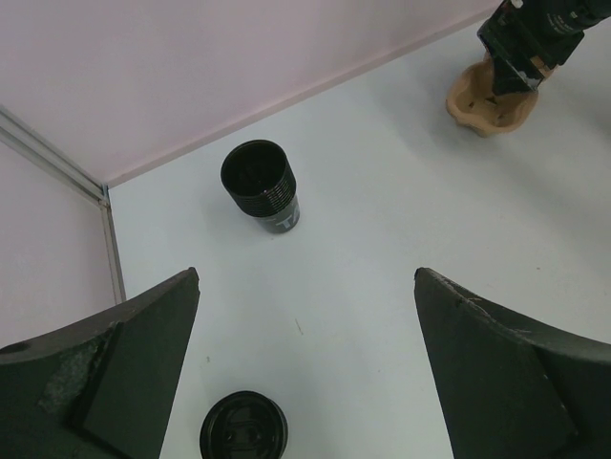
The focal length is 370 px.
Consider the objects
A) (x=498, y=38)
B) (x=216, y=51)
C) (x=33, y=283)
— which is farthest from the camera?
(x=216, y=51)

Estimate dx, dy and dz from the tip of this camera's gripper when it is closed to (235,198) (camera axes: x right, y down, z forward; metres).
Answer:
(-0.094, -0.062, 0.339)

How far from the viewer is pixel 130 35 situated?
1.722 feet

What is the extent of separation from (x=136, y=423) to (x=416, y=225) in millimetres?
513

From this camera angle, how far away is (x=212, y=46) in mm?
583

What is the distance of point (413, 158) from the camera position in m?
0.61

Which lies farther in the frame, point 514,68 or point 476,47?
point 476,47

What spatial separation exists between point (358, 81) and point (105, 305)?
1.945 ft

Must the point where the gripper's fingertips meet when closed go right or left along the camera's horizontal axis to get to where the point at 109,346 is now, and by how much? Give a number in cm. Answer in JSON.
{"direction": "left", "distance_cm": 4.3}

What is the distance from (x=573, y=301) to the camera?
48.1 centimetres

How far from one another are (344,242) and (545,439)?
50.2 centimetres

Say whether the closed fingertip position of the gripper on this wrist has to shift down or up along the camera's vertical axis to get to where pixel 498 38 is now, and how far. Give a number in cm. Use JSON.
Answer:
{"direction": "up", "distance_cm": 24.2}

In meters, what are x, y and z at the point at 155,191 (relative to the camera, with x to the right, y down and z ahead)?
(-0.282, -0.075, 0.683)

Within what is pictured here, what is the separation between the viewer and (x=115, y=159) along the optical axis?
2.253 ft

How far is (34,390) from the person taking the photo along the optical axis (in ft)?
0.20

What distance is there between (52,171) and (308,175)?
43.2 centimetres

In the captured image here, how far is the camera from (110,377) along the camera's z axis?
84mm

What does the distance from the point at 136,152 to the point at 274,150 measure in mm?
344

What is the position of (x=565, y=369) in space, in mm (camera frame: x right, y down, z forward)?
(43, 23, 62)

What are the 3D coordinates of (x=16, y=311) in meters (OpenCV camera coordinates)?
(-0.349, 0.094, 0.441)

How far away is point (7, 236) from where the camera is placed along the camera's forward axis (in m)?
0.48

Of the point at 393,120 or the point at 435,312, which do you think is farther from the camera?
the point at 393,120

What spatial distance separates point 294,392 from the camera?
1.626 ft

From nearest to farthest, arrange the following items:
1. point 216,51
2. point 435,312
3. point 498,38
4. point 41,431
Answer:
point 41,431 → point 435,312 → point 498,38 → point 216,51

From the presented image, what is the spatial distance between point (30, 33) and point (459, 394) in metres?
0.63

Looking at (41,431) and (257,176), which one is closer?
(41,431)

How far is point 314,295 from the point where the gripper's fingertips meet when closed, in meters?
0.40
